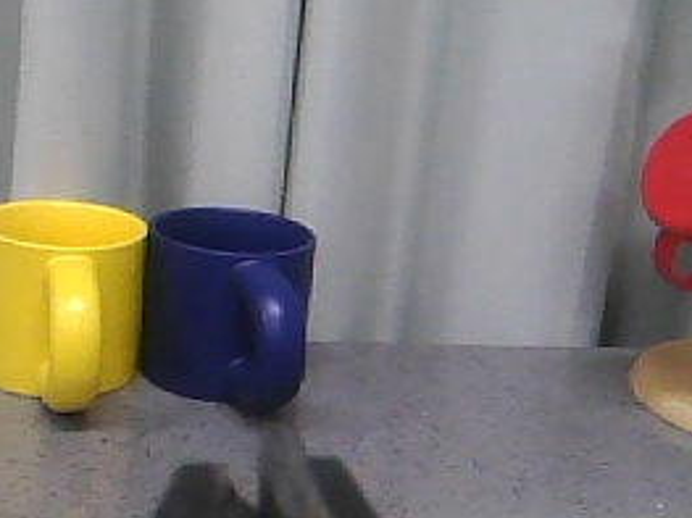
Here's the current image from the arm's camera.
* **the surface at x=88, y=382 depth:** 23.5 inches.
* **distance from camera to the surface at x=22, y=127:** 27.0 inches.
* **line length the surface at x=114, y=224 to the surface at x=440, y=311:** 8.2 inches.
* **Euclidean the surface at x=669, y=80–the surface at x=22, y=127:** 14.8 inches.
